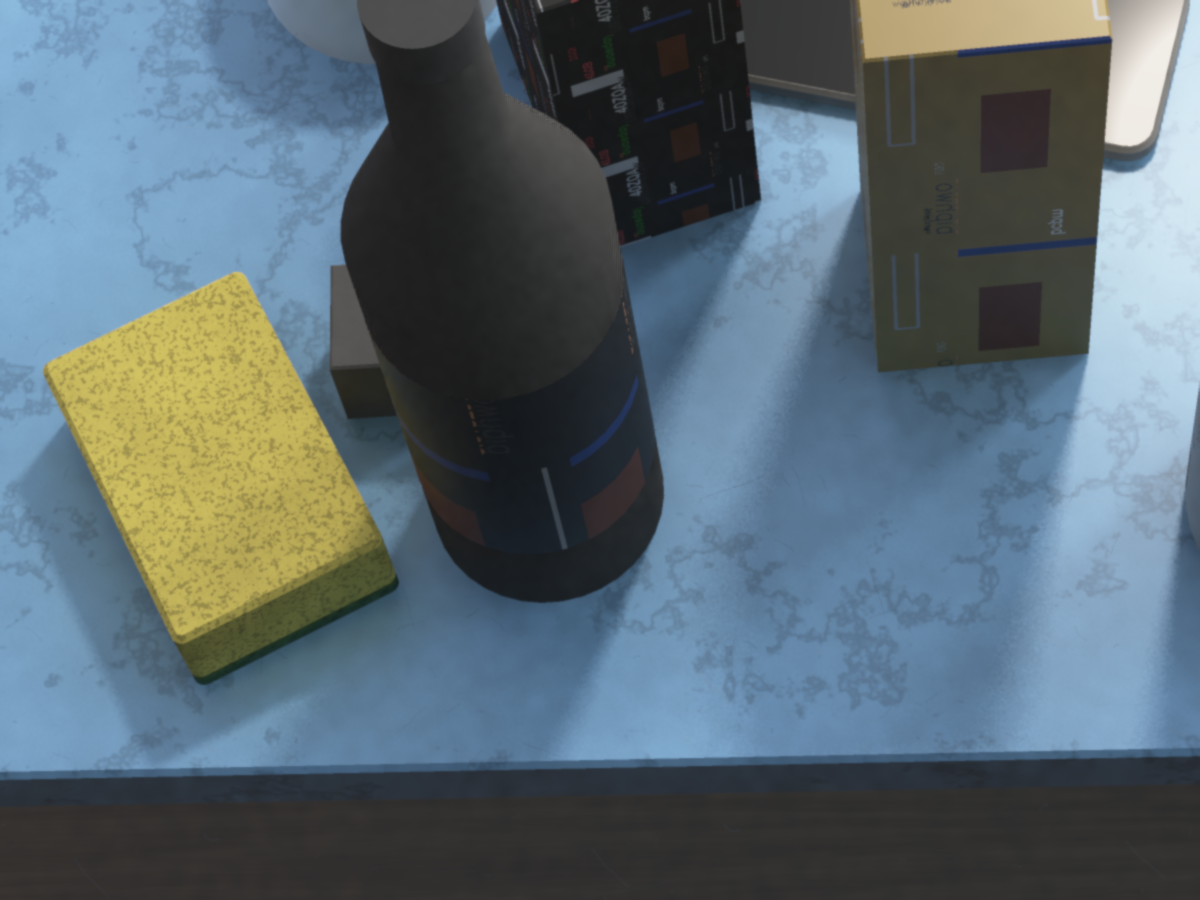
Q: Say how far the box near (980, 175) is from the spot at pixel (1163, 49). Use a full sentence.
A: Between the box near (980, 175) and the spot at pixel (1163, 49), the distance is 17.5 cm.
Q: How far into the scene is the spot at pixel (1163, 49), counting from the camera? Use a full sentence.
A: Along the camera's viewing axis, the spot at pixel (1163, 49) is 116.4 cm out.
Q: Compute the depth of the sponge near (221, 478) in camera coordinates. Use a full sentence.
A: Relative to the camera, the sponge near (221, 478) sits at a depth of 109.5 cm.
